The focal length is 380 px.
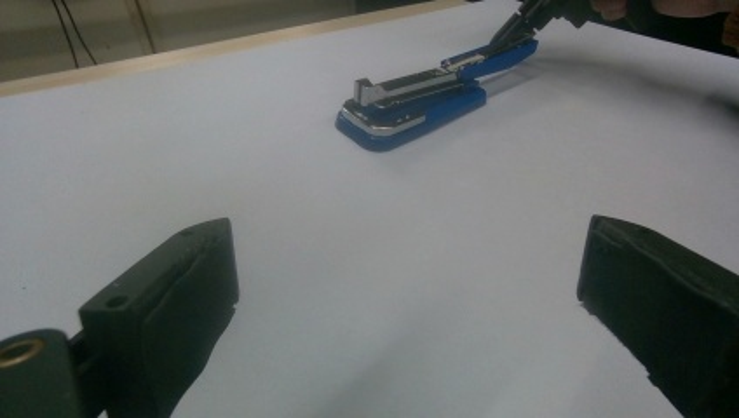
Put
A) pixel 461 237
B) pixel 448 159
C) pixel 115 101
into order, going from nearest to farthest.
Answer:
pixel 461 237 < pixel 448 159 < pixel 115 101

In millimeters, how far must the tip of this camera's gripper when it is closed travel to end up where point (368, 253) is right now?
91

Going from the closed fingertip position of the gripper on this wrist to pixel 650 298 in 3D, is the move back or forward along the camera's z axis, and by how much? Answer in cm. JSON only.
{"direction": "back", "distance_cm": 4.2}

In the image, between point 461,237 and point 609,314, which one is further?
point 461,237

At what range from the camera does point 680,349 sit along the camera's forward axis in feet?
0.218

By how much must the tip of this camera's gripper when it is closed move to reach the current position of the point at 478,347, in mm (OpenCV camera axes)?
(38, 53, 53)

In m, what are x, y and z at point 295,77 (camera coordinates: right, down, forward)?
(-0.070, -0.125, 0.357)

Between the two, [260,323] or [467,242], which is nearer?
[260,323]

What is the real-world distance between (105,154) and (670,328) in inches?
12.19

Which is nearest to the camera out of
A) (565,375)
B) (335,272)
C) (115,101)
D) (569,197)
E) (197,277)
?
(197,277)

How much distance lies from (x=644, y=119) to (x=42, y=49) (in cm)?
146.3

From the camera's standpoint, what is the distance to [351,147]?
0.275 metres

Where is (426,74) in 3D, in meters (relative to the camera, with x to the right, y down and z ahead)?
(0.045, -0.108, 0.301)

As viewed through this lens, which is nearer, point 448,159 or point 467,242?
point 467,242

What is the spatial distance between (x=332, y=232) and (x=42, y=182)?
18.7 centimetres

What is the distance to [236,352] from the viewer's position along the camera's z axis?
0.159 metres

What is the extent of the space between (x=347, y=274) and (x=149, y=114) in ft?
0.734

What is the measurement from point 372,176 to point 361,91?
63mm

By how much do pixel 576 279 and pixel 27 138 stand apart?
1.208 ft

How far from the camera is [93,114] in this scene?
295 mm

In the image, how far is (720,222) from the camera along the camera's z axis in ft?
0.771

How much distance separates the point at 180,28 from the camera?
1.334 metres

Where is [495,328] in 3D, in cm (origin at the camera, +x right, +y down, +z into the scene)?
(5.8, 5.5, 17.3)

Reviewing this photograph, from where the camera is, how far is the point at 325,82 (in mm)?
352

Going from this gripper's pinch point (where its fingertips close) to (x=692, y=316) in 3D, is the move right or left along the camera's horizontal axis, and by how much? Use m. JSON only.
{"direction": "right", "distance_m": 0.045}

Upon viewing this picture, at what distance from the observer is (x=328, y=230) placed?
213 mm

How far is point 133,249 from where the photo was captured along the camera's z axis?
198mm
